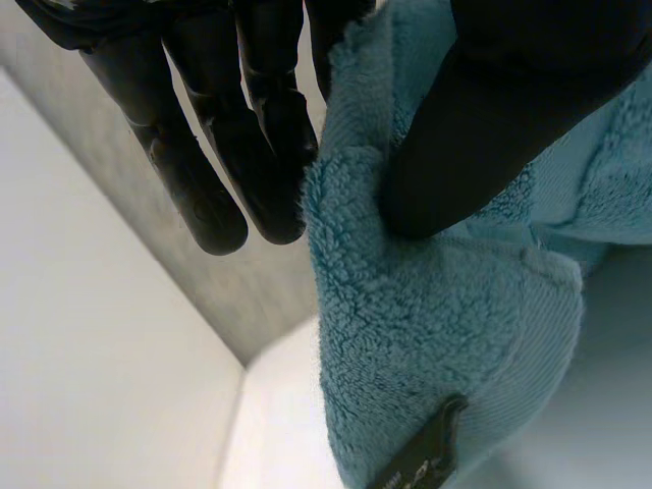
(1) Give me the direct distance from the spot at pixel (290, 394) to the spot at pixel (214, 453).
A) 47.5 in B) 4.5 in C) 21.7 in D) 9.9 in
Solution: B
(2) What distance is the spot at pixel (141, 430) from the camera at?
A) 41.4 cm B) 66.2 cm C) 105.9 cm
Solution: A
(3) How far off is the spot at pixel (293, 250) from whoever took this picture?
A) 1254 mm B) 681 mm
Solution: B
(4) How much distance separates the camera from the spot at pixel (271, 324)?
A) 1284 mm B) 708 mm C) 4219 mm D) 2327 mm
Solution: B
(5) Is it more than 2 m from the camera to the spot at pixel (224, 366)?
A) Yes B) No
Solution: B
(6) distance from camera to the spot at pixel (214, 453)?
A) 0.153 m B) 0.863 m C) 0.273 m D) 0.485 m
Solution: D
